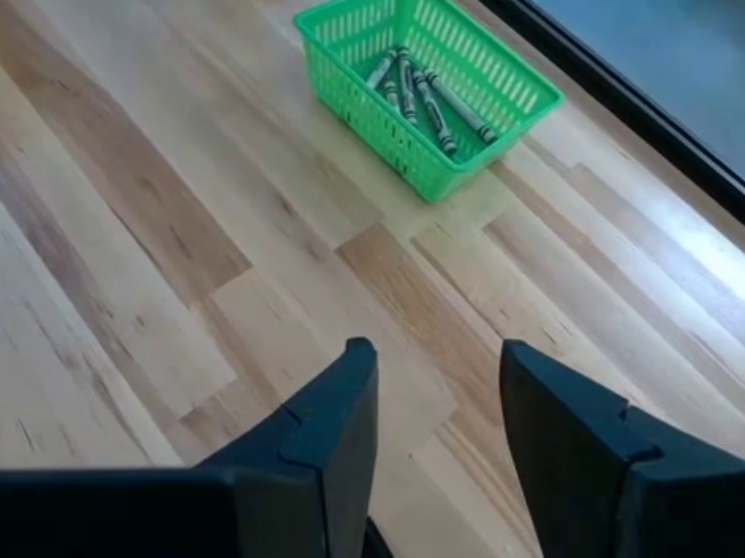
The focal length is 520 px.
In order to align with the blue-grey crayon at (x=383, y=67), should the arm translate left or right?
Left
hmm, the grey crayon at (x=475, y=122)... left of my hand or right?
Right
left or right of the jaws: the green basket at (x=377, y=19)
Left
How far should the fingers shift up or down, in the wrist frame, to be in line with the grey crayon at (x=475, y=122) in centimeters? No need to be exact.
3 cm up
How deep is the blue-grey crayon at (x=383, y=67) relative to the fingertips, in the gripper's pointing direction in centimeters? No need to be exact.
Approx. 32 cm
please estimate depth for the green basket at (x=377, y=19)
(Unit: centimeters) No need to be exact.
Approx. 37 cm
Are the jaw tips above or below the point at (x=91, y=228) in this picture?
Below
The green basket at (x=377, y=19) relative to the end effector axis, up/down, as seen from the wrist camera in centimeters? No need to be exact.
10 cm up
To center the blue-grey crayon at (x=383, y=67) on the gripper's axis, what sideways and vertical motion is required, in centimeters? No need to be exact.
2 cm left; 7 cm up
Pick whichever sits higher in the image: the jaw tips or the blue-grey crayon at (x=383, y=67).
The blue-grey crayon at (x=383, y=67)
